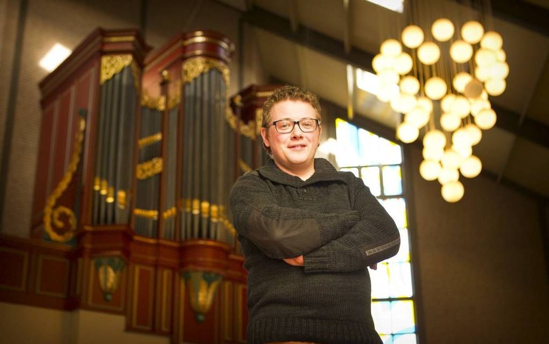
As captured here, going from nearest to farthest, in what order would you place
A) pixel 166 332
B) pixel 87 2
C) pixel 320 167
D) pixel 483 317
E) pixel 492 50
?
pixel 320 167, pixel 492 50, pixel 166 332, pixel 87 2, pixel 483 317

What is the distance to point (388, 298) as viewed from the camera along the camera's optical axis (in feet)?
35.1

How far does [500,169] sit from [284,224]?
9261mm

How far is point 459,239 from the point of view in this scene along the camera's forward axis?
10695 mm

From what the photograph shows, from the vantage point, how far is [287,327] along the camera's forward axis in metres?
1.79

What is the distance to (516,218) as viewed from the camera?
10.7 metres

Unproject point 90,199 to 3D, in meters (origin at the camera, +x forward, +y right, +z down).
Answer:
(6.36, -1.62, 0.24)

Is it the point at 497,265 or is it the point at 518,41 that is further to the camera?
the point at 497,265

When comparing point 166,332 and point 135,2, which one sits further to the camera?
point 135,2

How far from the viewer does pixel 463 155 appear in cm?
604

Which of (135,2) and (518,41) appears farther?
(135,2)

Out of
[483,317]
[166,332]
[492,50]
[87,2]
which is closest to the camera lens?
[492,50]

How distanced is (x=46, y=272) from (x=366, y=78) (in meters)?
5.82

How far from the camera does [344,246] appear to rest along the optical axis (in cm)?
189

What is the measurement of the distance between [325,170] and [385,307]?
29.3 ft

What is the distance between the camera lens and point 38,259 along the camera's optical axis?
5.91 metres

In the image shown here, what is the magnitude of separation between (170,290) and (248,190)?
16.6 feet

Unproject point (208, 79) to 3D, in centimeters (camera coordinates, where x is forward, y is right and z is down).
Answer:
(776, -72, -99)

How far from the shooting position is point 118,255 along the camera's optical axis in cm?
619

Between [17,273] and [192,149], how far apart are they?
2324 millimetres

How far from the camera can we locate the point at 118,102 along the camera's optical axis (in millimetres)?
6934

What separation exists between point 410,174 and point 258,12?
3.44m

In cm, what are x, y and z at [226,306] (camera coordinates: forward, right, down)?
(728, -48, 136)
